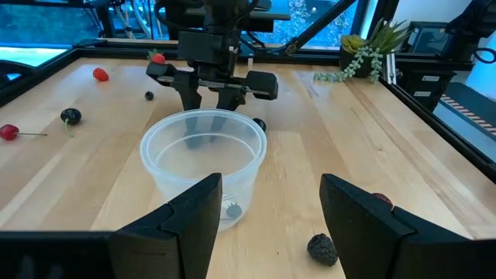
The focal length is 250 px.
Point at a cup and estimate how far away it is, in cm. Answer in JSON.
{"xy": [205, 167], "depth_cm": 27.7}
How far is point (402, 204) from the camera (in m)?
0.281
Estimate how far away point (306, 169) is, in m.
0.319
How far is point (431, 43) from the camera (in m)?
2.821
